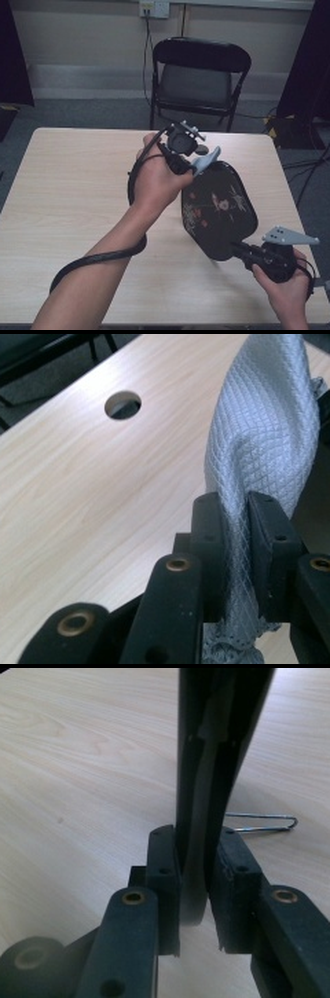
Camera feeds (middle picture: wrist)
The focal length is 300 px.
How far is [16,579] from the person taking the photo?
0.336 meters

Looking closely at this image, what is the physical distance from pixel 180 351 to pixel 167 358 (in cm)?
2.3

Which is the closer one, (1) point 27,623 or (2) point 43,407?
(1) point 27,623

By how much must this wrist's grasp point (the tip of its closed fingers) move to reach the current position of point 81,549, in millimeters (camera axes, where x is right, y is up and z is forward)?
(-113, -47, 225)

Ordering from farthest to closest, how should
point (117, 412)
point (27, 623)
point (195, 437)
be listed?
point (117, 412) > point (195, 437) > point (27, 623)

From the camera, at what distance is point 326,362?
38.3cm

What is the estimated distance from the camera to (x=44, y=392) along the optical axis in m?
1.362

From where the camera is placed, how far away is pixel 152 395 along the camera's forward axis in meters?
0.403

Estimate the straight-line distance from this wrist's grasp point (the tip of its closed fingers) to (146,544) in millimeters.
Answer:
221

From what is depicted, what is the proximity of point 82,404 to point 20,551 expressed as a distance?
0.201 meters

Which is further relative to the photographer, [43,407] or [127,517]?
[43,407]

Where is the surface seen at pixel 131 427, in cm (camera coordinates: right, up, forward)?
(-4.1, 9.0, 38.7)

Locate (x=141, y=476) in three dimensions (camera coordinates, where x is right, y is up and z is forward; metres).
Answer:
(-0.027, 0.027, 0.358)

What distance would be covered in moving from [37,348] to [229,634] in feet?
3.035

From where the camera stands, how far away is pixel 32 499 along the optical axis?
0.371 metres

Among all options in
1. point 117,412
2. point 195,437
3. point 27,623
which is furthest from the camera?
point 117,412

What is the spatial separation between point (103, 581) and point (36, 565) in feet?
0.255

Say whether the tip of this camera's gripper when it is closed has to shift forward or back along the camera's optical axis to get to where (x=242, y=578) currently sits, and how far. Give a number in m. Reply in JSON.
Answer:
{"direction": "back", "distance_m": 0.024}

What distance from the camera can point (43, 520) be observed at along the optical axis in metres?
0.358

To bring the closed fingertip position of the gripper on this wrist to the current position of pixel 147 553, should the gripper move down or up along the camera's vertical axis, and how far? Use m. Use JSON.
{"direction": "down", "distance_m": 0.050}

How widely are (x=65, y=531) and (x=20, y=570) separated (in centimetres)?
6.0

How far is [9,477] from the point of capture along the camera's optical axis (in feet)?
1.275

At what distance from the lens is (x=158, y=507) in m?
0.338

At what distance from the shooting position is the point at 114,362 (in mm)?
437

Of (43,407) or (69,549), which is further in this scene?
(43,407)

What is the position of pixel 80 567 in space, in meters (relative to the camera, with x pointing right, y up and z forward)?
(-0.087, -0.072, 0.328)

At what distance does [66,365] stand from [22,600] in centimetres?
133.3
